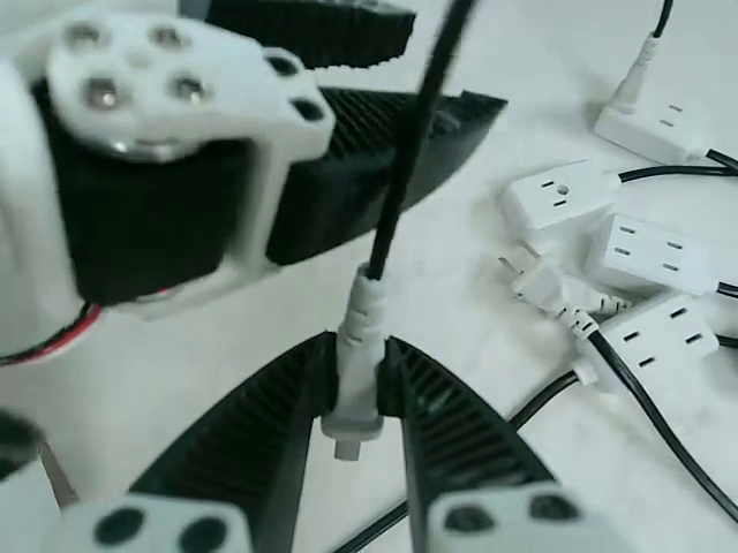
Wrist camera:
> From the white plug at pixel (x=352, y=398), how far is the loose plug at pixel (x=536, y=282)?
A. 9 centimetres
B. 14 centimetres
B
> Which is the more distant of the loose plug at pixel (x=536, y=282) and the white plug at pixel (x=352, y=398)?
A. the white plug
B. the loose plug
B
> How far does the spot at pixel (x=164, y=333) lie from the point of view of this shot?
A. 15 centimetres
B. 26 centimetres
B
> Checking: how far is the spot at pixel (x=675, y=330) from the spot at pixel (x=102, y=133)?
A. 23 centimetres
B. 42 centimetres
A
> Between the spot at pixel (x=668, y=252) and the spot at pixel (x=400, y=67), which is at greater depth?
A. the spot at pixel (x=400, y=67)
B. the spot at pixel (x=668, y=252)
A
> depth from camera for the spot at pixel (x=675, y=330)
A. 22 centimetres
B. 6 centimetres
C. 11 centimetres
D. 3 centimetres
A
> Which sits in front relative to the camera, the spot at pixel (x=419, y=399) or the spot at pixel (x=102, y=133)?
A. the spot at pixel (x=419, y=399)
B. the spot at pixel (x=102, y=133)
B
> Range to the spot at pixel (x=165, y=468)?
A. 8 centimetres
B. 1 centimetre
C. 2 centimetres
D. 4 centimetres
A
